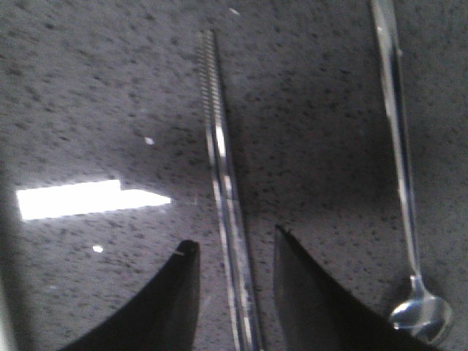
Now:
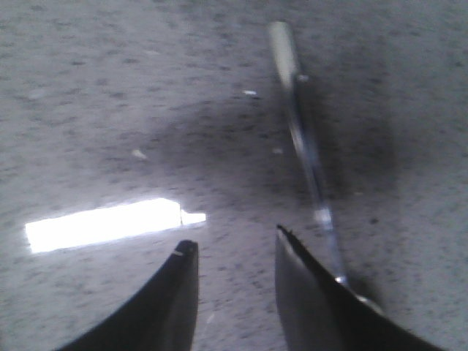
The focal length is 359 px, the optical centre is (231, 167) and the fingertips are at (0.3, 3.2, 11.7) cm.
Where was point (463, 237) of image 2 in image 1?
out of view
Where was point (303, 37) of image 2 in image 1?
[405, 7]
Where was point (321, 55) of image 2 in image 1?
[423, 30]
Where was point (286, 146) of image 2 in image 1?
[372, 128]
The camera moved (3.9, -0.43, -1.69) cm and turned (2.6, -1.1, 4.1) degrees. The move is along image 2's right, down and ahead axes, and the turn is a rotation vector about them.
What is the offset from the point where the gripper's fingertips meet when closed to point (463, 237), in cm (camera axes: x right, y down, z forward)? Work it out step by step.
In image 1: out of view, so can't triangulate
Estimated depth: about 19.4 cm
Right of the camera = (x - centre x) * depth / focal length = (463 - 231) * 19.4 / 359 = 12.5 cm
Down from the camera = (y - centre y) * depth / focal length = (237 - 167) * 19.4 / 359 = 3.8 cm
Offset = (right, down, depth) - fingertips = (12.5, 3.8, 19.4) - (0.3, 3.2, 11.7) = (12.2, 0.6, 7.7) cm
If I closed now, would that point be between the fingertips? no
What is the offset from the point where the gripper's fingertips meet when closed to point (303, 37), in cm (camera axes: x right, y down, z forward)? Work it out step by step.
In image 1: (405, 7)
Lens distortion: small
With the camera's turn undone = (405, 7) rotated by (-2.6, 1.1, -4.1) degrees = (399, 13)
Shift in x = 399 - 303 = 96 px
Pixels from centre = 399 - 231 = 168 px
Depth = (focal length * move right - pixels from centre * move ahead) / shift = (359 * 3.9 - 168 * (-1.69)) / 96 = (1400.1 - (-283.92)) / 96 = 1684.02 / 96 = 17.5 cm
Right of the camera = (x - centre x) * depth / focal length = (303 - 231) * 17.5 / 359 = 3.5 cm
Down from the camera = (y - centre y) * depth / focal length = (37 - 167) * 17.5 / 359 = -6.3 cm
Offset = (right, down, depth) - fingertips = (3.5, -6.3, 17.5) - (0.3, 3.2, 11.7) = (3.2, -9.5, 5.8) cm
If I closed now, would that point be between the fingertips? no
